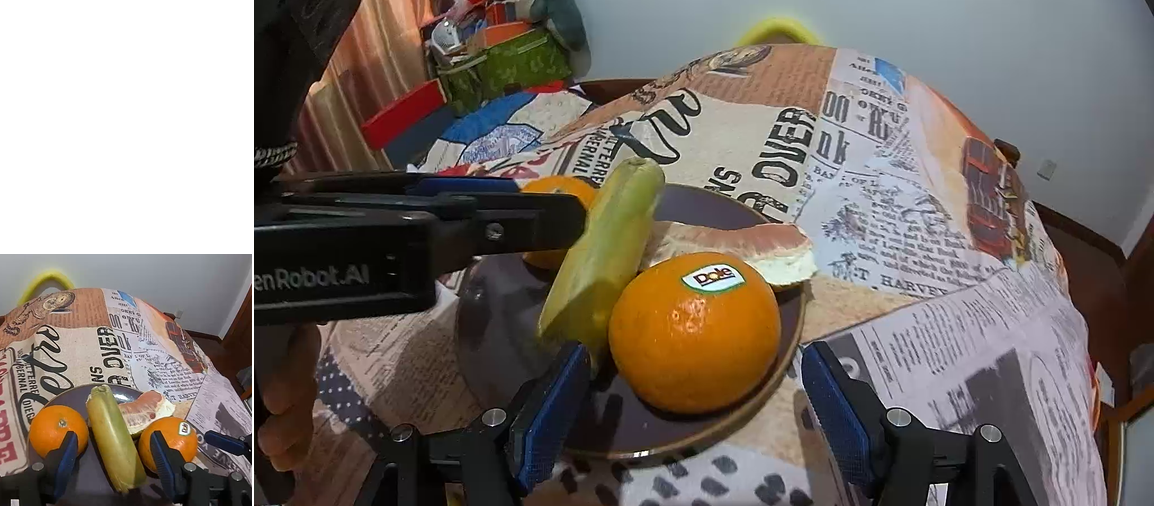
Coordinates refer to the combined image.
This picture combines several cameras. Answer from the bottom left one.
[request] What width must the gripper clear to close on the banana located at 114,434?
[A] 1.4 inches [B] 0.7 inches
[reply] [A]
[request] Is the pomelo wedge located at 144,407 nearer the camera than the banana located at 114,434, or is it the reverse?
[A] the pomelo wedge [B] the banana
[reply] [B]
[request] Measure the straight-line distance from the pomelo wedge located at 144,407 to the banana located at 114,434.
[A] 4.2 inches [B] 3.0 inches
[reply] [B]
